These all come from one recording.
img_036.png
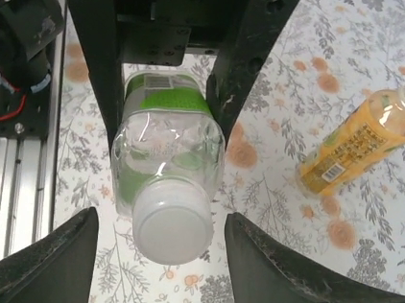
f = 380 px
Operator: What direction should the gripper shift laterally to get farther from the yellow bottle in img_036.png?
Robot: left
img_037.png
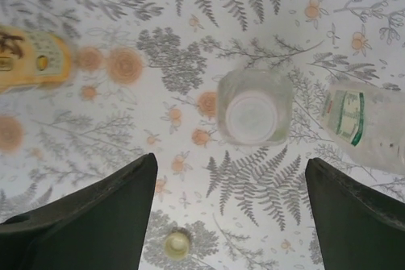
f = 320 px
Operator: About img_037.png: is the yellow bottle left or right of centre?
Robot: left
